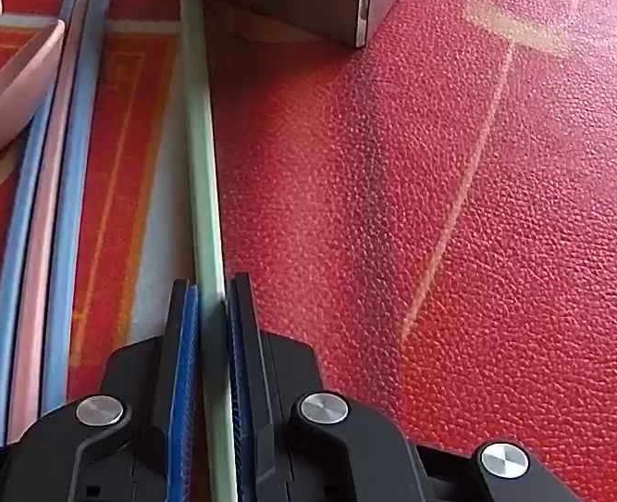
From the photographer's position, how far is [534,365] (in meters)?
0.13

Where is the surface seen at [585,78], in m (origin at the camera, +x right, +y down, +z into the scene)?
(0.093, -0.052, 0.166)

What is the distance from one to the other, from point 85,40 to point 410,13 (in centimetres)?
10.8

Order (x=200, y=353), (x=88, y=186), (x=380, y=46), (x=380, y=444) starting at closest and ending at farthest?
(x=380, y=444), (x=200, y=353), (x=88, y=186), (x=380, y=46)

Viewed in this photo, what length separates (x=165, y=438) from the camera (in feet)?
0.26

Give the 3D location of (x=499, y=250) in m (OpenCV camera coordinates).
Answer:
(0.049, 0.001, 0.140)

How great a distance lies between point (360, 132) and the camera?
0.15m

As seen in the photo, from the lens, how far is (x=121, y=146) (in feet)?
0.50

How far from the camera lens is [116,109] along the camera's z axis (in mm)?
158

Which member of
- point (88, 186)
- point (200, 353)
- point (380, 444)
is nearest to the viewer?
point (380, 444)

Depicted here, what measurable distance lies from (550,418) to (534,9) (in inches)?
5.42

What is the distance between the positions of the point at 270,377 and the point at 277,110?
8.8 centimetres

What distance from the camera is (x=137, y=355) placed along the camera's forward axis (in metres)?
0.10

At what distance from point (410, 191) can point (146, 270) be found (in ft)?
0.23

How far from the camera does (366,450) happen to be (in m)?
0.08

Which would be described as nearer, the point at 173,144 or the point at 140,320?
the point at 140,320

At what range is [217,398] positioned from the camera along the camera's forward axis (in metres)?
0.12

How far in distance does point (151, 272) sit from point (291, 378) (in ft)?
0.18

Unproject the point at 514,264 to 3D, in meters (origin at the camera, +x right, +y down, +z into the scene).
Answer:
(0.052, 0.005, 0.138)

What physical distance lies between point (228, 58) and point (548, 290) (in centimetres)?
11.4

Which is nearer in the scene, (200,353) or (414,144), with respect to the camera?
(200,353)

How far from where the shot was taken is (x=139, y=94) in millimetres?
161
